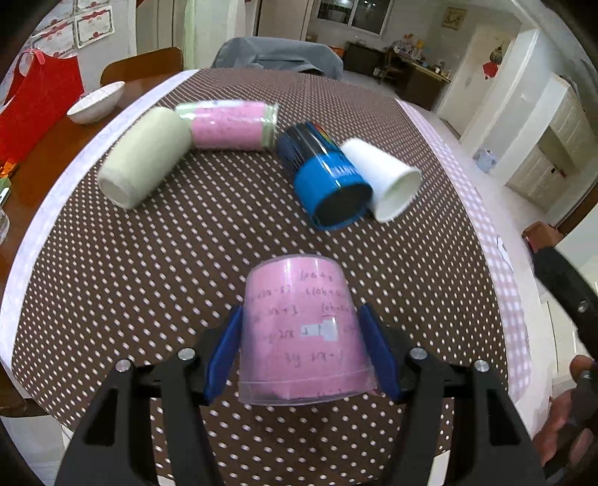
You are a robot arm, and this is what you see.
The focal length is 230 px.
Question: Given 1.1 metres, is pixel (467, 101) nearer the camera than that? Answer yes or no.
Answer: no

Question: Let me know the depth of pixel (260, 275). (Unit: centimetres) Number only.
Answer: 10.9

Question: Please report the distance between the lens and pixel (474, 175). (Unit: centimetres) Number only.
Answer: 199.1

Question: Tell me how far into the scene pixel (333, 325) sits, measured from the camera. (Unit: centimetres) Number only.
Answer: 9.2

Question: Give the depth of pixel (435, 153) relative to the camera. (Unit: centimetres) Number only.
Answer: 39.7

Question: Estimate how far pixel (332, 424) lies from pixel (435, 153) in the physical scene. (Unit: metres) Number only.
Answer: 0.500

